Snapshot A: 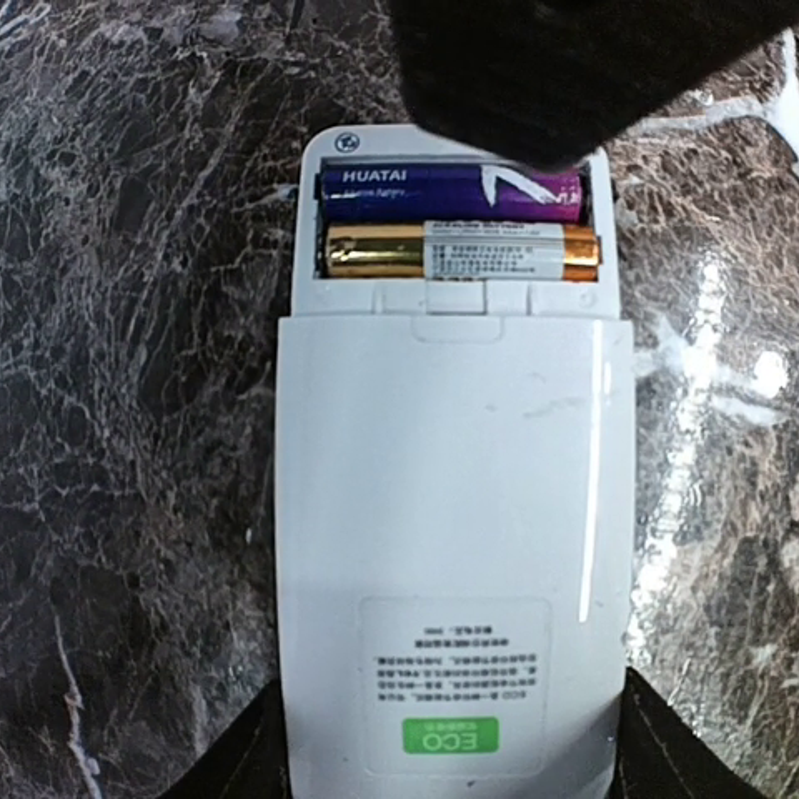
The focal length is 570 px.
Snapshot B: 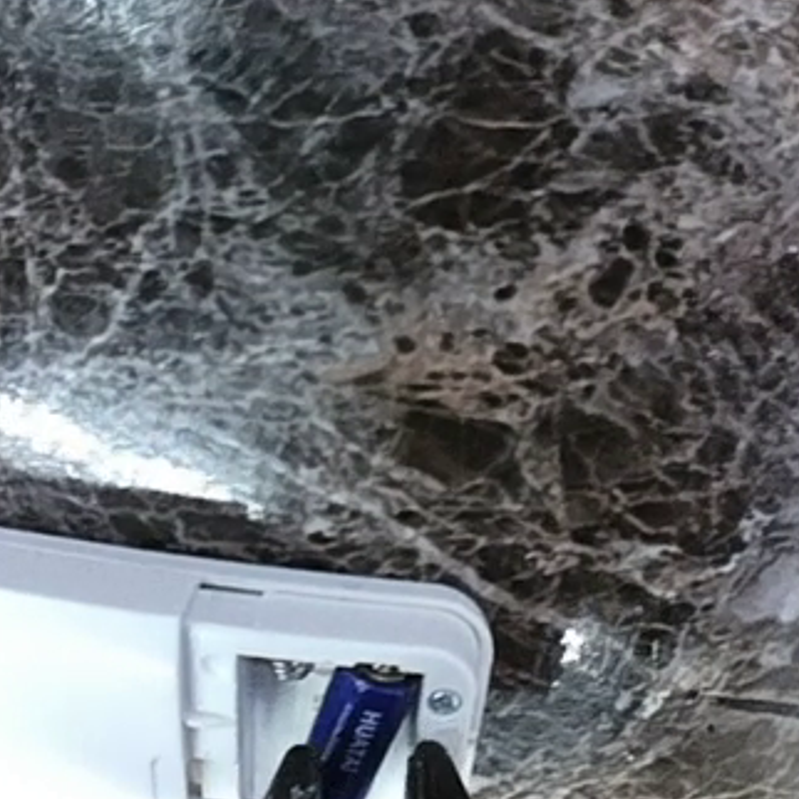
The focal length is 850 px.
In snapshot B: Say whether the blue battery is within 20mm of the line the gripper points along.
Yes.
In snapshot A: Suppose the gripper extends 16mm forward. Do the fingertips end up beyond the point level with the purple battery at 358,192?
No.
